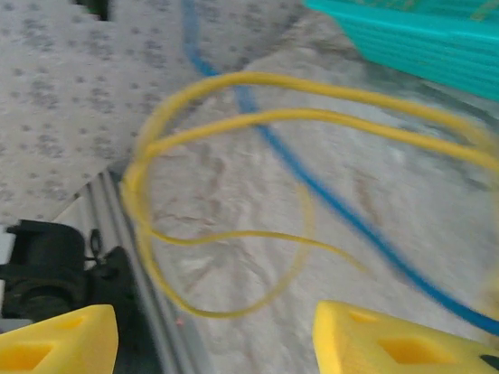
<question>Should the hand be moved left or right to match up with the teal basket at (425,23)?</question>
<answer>right</answer>
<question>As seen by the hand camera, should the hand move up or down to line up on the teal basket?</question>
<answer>up</answer>
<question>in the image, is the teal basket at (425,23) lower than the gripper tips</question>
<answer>no</answer>
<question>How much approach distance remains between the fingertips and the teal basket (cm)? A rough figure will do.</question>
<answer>22 cm</answer>
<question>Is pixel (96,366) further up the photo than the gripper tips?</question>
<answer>no</answer>
